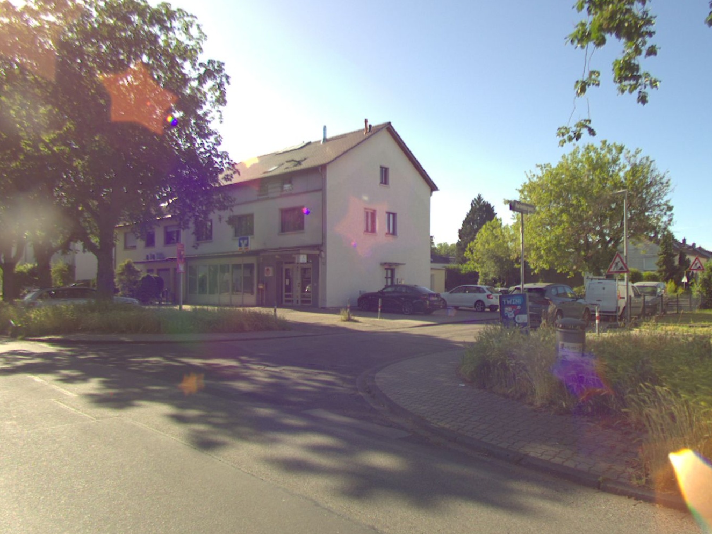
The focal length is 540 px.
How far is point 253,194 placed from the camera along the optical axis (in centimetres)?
3255

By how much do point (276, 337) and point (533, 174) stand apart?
93.5 ft

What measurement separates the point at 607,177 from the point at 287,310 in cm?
2631

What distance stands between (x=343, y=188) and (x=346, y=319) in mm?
9599

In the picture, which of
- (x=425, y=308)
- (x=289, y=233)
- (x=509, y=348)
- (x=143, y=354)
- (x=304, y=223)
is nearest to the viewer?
(x=509, y=348)

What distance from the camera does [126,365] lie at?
10470 mm

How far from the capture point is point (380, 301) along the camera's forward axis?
896 inches

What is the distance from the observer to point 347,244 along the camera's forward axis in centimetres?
2896

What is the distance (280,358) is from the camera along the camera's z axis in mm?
11420

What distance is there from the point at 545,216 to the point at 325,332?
26989mm

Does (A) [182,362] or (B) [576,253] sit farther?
(B) [576,253]

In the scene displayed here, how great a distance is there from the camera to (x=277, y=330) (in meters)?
17.8

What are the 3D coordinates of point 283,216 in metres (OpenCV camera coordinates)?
(-4.09, -2.83, 31.26)

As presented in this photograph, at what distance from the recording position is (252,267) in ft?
123

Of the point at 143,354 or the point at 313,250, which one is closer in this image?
the point at 143,354

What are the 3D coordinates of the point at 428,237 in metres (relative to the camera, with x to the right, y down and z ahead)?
(4.68, -1.84, 34.32)

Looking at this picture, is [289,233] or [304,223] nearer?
[289,233]

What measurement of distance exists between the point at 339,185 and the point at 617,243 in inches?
1010

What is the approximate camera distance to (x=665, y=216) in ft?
136

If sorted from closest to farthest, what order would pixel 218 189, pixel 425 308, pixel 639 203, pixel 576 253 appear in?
pixel 218 189
pixel 425 308
pixel 639 203
pixel 576 253

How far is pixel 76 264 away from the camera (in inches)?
2042

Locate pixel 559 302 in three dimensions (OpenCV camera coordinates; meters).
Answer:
(6.98, 1.17, 17.85)

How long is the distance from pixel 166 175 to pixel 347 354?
992 centimetres
